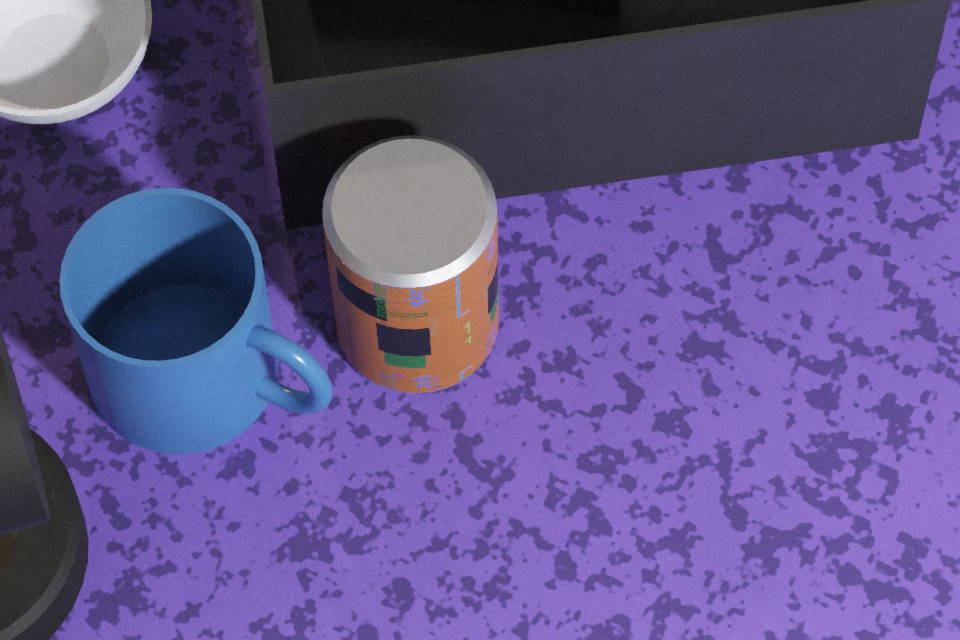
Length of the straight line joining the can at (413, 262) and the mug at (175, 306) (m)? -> 0.16
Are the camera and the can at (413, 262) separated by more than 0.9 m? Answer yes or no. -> yes
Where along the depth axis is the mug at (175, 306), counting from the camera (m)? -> 1.32
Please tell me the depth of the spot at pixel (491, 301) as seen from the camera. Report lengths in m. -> 1.27
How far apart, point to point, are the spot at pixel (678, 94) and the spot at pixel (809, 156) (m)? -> 0.10
